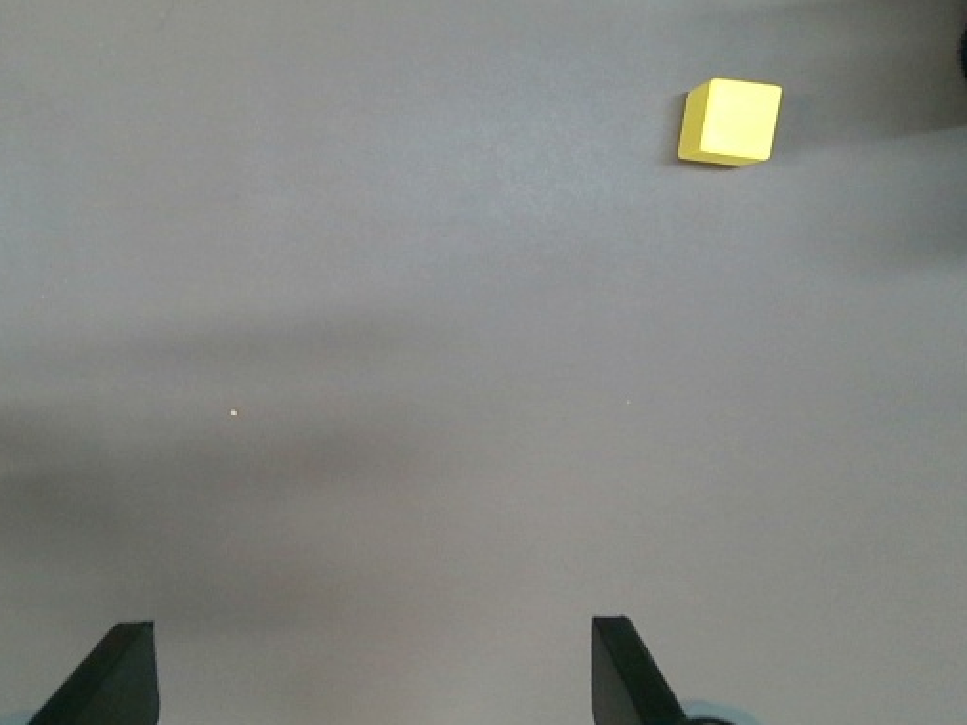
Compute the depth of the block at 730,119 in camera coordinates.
~504 millimeters

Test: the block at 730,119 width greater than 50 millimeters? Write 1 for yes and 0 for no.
1

